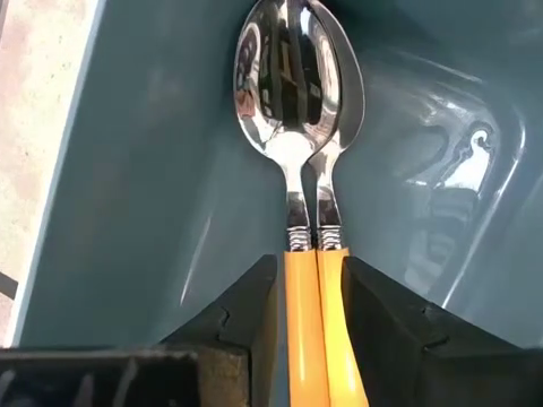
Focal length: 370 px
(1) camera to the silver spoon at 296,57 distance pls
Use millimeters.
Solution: 126 mm
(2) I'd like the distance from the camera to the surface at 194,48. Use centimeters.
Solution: 12 cm
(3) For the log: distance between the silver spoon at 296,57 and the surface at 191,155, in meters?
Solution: 0.05 m
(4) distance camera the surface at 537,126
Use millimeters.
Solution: 130 mm
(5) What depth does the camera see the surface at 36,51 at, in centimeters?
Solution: 111 cm
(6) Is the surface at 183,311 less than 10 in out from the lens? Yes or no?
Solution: yes
